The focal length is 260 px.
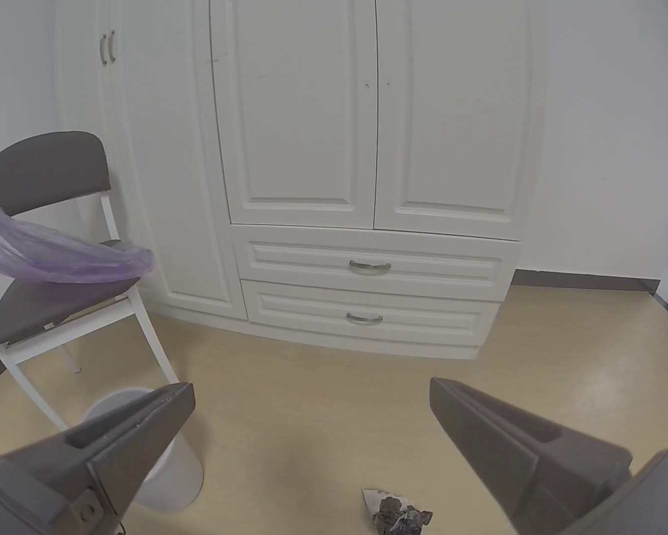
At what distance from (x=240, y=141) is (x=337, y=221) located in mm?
323

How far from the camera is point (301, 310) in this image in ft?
2.626

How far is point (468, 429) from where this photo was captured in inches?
2.76

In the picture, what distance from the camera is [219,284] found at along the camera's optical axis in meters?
0.809

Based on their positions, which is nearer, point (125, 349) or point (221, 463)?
point (221, 463)

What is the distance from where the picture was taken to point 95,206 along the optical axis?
731 mm

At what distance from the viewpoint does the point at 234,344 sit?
0.868 m

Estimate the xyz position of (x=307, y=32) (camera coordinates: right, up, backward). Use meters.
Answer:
(-0.045, 0.513, -0.432)

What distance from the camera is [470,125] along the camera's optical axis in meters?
0.487

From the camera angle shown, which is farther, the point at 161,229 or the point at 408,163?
the point at 161,229

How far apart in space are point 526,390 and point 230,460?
2.932 feet

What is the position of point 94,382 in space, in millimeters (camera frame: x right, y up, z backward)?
(-818, -416, -617)

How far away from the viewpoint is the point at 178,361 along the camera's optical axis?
2.534 ft

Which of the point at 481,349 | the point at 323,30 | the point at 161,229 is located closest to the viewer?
the point at 323,30

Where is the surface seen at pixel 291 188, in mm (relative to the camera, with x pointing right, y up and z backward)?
(-104, 199, -617)

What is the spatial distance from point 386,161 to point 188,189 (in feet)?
1.815

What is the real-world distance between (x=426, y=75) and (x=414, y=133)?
0.129 metres

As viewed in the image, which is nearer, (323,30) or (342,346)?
(323,30)

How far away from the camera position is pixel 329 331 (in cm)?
82.7

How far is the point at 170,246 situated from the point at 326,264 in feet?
1.782

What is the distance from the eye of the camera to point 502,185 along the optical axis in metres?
0.536

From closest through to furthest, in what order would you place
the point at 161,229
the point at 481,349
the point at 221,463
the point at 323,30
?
1. the point at 323,30
2. the point at 221,463
3. the point at 161,229
4. the point at 481,349

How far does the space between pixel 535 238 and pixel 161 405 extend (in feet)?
4.979
